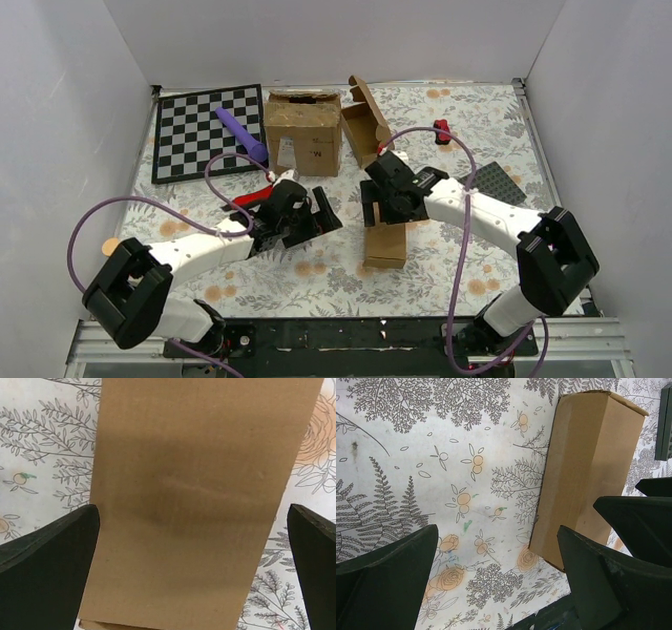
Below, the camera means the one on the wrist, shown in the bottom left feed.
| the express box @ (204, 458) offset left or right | 0.5 cm right |
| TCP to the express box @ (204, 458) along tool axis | 2.0 cm |
